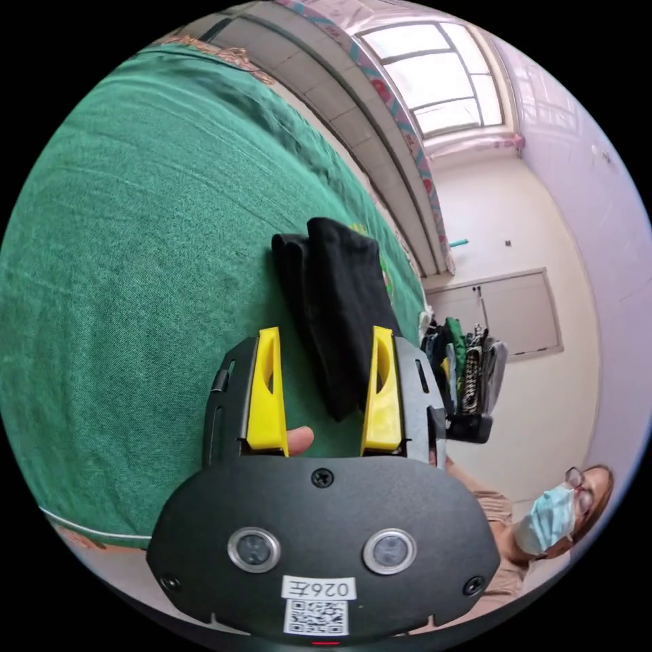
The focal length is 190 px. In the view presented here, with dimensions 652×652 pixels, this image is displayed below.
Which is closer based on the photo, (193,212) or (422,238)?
(193,212)

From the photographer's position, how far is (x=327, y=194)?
1.634ft

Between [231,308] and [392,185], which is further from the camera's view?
[392,185]

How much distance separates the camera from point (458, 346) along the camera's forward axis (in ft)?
3.373

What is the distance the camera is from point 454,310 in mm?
3295

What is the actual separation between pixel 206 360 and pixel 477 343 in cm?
129.5

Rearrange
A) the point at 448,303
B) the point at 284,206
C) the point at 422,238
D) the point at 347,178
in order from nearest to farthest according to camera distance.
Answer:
the point at 284,206 → the point at 347,178 → the point at 422,238 → the point at 448,303

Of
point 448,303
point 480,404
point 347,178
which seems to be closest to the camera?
point 347,178

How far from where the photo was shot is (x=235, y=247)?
0.242m

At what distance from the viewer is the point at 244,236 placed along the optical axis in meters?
0.256

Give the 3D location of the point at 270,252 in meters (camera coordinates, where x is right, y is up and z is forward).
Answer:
(-0.094, 0.134, 0.295)

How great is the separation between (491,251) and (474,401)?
3.742 m

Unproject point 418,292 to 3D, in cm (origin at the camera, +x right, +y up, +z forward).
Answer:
(74.1, 32.8, 144.0)

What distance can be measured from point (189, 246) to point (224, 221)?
0.237 ft

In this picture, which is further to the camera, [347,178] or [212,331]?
[347,178]

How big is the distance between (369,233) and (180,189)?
28.06 inches

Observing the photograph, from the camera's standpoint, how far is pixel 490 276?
9.263 ft

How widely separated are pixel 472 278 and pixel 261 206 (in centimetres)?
417.6

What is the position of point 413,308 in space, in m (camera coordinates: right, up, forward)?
(0.582, 0.161, 1.202)

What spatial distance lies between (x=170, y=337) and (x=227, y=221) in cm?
18.6

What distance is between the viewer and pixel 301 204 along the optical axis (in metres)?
0.375

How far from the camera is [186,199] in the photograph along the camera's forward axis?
0.179 m

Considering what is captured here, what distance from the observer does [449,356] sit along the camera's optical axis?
41.61 inches
